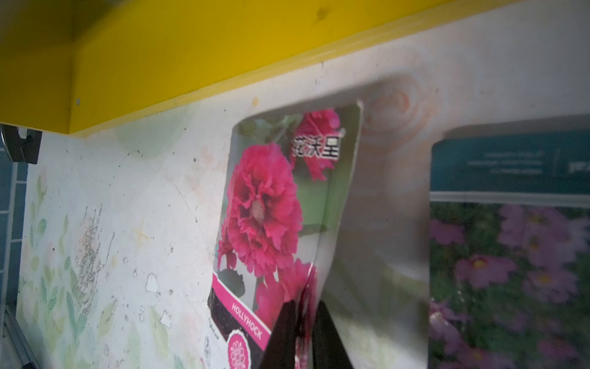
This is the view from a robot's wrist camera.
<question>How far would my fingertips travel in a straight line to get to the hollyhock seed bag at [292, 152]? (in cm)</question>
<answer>7.1 centimetres</answer>
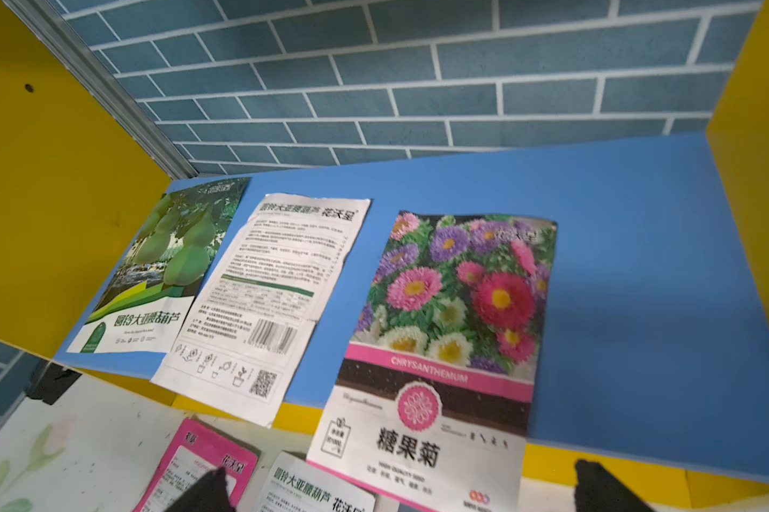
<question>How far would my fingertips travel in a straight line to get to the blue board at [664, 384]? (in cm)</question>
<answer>15.4 centimetres</answer>
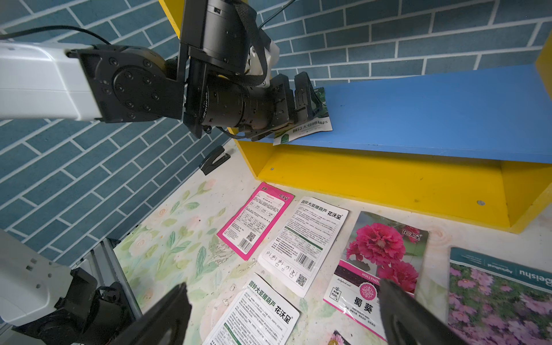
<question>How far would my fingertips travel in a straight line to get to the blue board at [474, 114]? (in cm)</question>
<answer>35.9 centimetres</answer>
